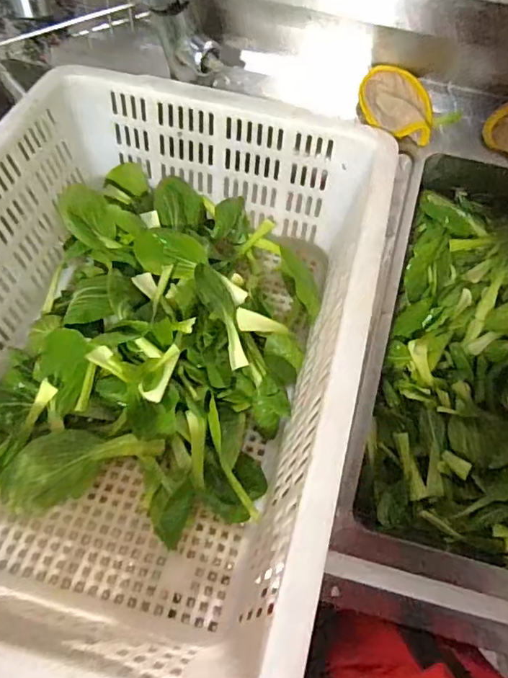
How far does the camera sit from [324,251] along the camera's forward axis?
0.684m

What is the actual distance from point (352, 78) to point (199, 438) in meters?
0.456

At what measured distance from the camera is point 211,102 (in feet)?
1.881

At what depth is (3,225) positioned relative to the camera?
1.836 ft

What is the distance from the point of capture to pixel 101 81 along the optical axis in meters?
0.585

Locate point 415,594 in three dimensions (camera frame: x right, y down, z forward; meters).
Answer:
(0.156, 0.240, 0.534)

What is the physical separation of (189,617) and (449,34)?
616 mm

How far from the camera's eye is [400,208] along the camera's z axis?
56.5cm

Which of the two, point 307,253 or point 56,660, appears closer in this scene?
point 56,660

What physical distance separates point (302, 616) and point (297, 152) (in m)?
0.455

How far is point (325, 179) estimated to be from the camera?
23.91 inches

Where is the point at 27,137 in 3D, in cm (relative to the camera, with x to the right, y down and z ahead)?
(-24.0, -21.6, 56.0)

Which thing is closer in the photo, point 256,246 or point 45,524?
point 45,524

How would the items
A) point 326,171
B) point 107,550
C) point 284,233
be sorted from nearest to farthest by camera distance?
point 107,550, point 326,171, point 284,233

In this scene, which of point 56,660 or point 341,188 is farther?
point 341,188

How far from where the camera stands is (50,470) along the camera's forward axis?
53.0 centimetres

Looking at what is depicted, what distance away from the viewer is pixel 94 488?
54.9 centimetres

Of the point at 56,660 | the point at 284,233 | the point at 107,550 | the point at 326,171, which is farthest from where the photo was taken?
the point at 284,233

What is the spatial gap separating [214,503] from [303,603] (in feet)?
0.707

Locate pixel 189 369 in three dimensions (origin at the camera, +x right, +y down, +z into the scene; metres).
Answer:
(-0.065, 0.028, 0.563)

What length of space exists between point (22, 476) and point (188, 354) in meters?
0.186

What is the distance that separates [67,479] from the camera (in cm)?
54.2

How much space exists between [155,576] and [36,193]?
412mm
